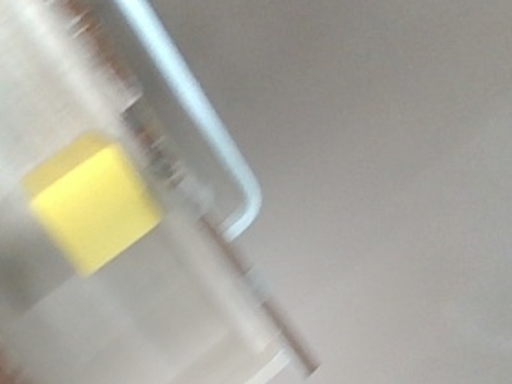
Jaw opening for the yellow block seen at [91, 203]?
Approximately 5.3 cm
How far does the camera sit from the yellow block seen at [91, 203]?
Approximately 35.7 cm
